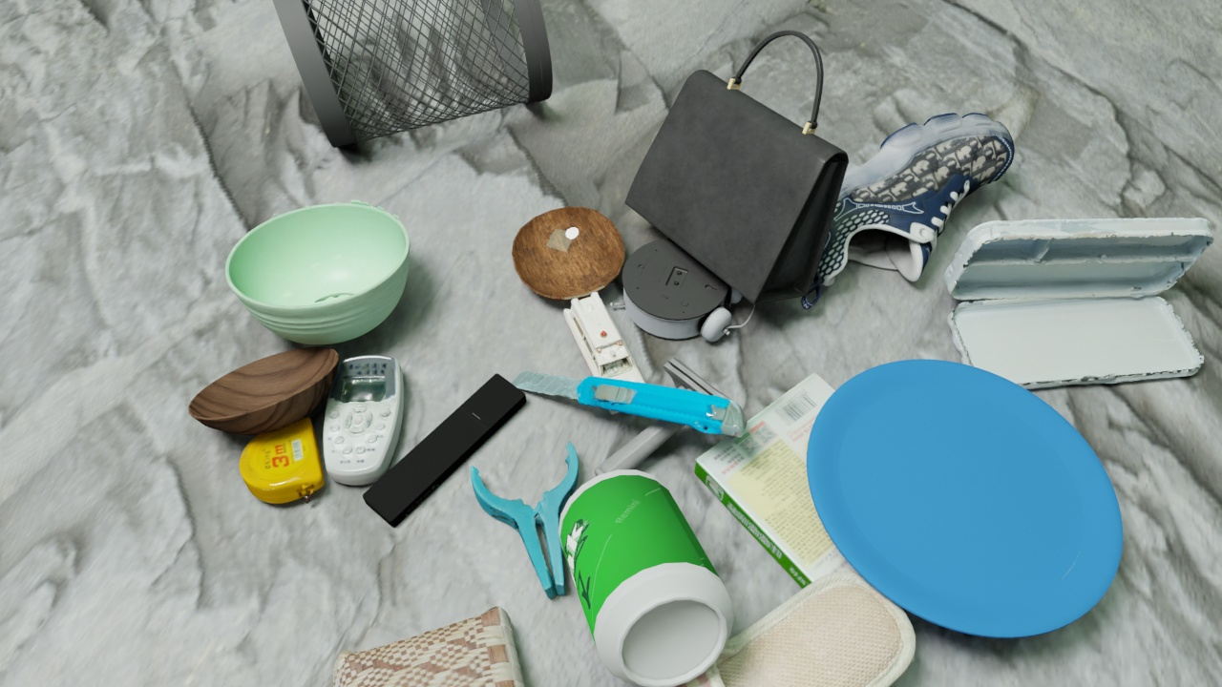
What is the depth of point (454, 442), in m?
0.70
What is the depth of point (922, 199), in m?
0.76
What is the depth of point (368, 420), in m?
0.70
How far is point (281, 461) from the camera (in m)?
0.67
